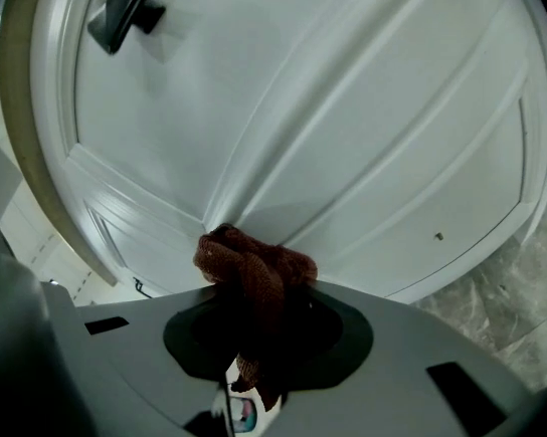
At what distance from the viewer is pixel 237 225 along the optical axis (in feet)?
0.294

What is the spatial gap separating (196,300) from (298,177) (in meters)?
0.077

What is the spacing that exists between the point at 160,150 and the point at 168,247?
9.4 cm

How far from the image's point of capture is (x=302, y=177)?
0.207ft

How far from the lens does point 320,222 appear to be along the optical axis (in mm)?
81

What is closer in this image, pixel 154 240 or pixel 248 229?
pixel 248 229

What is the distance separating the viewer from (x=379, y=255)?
9.9cm

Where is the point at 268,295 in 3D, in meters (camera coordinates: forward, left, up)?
(0.081, 0.002, -0.043)

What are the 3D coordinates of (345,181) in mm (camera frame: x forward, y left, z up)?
(62, -32, 16)

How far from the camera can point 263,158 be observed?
0.060m

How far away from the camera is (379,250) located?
0.310 feet

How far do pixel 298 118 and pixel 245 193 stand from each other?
0.041 meters

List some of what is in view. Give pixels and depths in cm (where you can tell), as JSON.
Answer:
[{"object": "dark red cloth", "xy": [254, 264], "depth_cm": 8.7}, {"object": "black knob", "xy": [124, 7]}]

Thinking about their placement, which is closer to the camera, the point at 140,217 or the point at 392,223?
the point at 392,223

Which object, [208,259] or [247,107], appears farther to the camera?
[208,259]

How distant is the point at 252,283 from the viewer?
8.4cm

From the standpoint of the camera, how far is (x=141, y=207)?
0.303 ft

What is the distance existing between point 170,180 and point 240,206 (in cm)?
4.5
